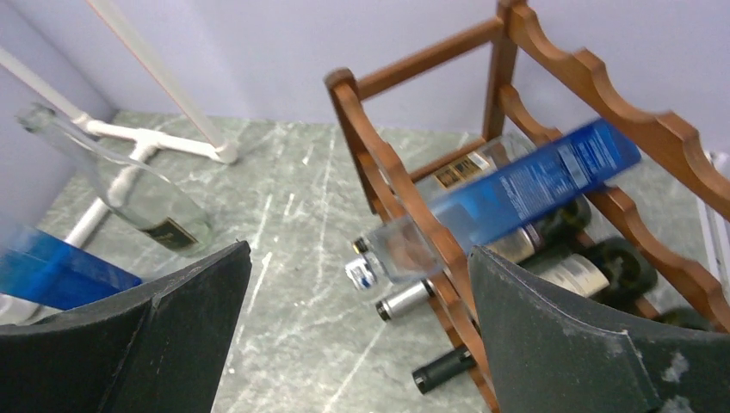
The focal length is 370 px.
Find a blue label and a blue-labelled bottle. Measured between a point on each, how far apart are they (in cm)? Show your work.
Blue label: at (534, 184), depth ≈ 35.5 cm
Blue-labelled bottle: at (52, 271), depth ≈ 45.1 cm
Difference across the image ≈ 55.4 cm
Depth difference = 45.1 - 35.5 = 9.6 cm
Distance = √(difference across the image² + depth difference²) = √(55.4² + 9.6²) = 56.2 cm
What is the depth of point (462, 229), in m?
0.349
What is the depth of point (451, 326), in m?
0.472
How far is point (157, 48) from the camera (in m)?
0.666
